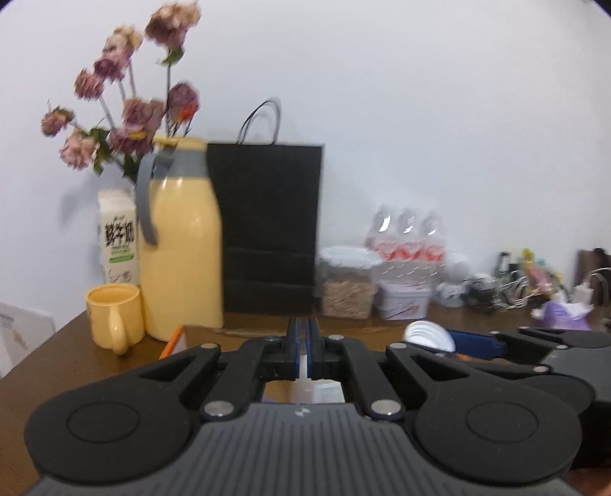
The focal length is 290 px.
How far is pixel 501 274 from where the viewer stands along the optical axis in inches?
26.48

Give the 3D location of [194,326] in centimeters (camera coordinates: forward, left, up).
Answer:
(32.8, 13.6, -8.9)

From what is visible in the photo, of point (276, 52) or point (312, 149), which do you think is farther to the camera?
point (276, 52)

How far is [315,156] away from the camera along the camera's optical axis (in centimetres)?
50.2

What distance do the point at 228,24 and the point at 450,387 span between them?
0.802m

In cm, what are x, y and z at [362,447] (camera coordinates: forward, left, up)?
(4.5, -1.1, -3.7)

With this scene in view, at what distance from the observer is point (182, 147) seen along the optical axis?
14.89 inches

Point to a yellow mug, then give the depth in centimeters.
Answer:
(115, 317), 32.4 centimeters

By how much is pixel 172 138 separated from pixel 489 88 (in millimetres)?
837

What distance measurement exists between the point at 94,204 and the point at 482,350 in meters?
0.826

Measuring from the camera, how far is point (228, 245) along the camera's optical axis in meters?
0.540

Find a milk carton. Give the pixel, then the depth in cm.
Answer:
(118,240), 45.2 cm

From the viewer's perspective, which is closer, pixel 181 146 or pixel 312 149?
pixel 181 146

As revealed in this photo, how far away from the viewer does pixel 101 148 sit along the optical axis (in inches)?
16.77

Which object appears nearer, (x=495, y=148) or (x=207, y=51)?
(x=207, y=51)

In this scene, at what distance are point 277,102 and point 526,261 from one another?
83.7 centimetres

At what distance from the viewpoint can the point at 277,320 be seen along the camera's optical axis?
541 mm

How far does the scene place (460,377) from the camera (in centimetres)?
7.2

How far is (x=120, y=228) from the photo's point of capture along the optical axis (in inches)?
17.77
